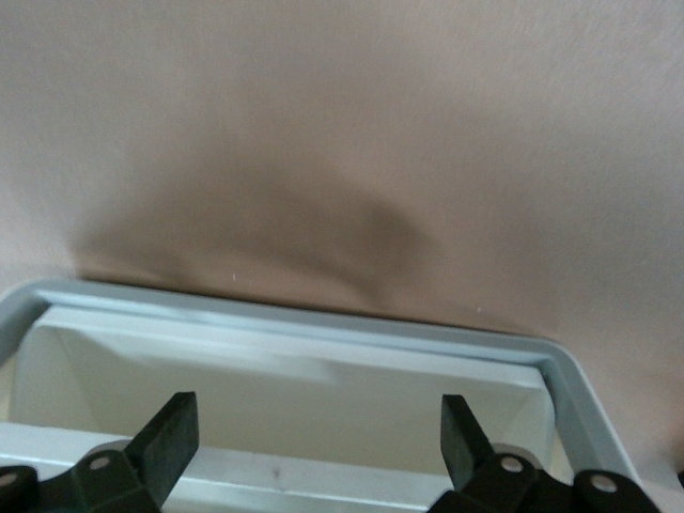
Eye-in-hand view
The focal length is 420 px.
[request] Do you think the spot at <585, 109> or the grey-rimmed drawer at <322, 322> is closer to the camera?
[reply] Should be the spot at <585, 109>.
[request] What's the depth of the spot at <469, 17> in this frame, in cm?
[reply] It's 14 centimetres away.
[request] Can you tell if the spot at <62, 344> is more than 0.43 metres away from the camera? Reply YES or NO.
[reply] NO
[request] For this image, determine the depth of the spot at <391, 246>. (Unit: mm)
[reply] Estimated at 193 millimetres.
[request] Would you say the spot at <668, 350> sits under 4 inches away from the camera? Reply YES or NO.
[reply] NO
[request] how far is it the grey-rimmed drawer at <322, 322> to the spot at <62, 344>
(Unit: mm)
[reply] Best guess: 130 millimetres.
